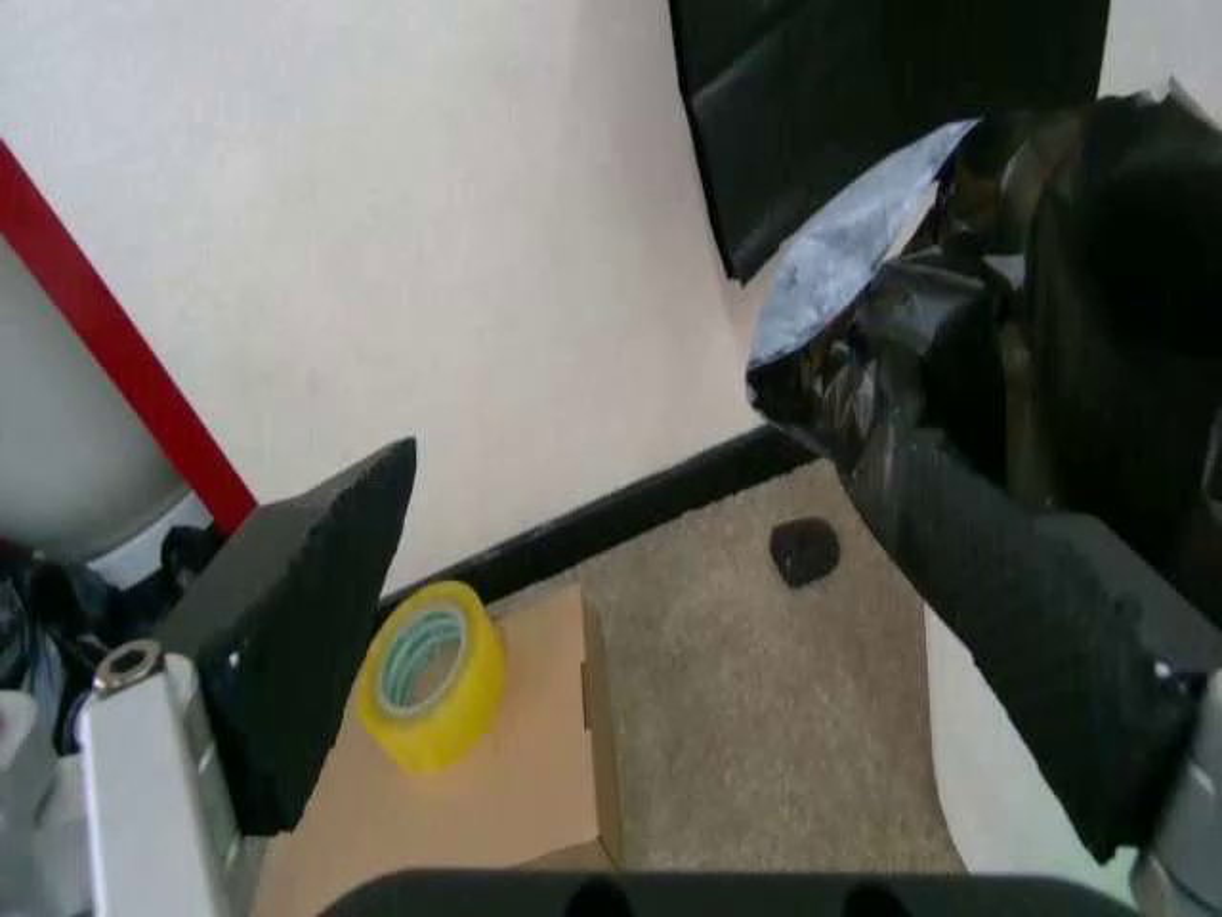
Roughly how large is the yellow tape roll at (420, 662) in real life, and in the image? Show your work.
Actual size ≈ 12.2 cm
Edges: (385, 626), (487, 729)
Apparent size = √((487 - 385)² + (729 - 626)²) = 145 px
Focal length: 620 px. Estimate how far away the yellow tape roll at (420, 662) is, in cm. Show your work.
Distance from the camera = focal length · actual size / apparent size = 620 · 12.2 / 145 = 52.2 cm
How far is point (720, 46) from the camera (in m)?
0.407
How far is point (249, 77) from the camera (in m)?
0.426
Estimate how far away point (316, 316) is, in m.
0.513
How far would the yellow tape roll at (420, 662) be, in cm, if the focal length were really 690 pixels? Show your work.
Distance from the camera = focal length · actual size / apparent size = 690 · 12.2 / 145 = 58.1 cm
